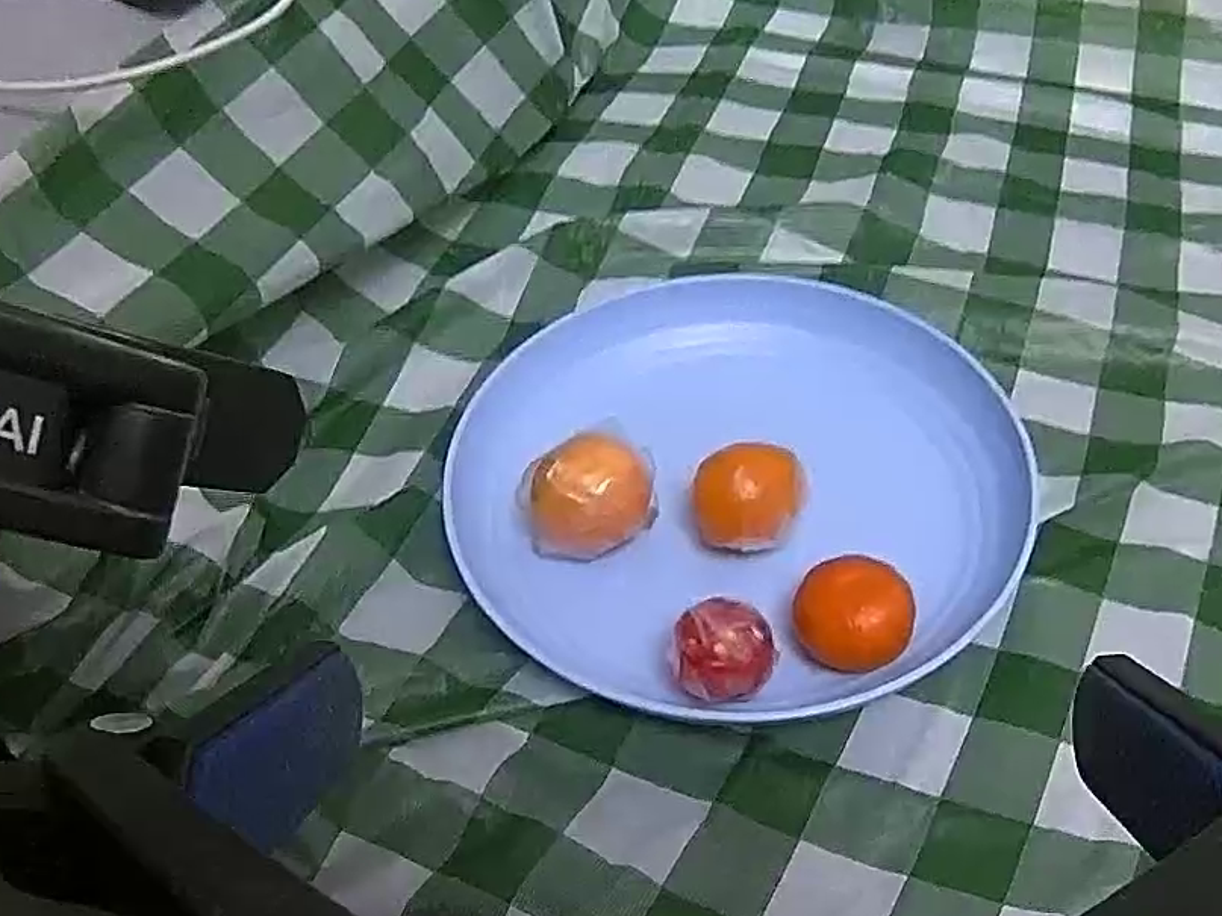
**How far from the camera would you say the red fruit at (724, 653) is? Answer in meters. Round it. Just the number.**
0.33

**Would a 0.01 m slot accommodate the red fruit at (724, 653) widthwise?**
no

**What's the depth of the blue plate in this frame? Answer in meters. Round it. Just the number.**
0.41

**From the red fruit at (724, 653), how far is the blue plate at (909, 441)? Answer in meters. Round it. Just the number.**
0.12

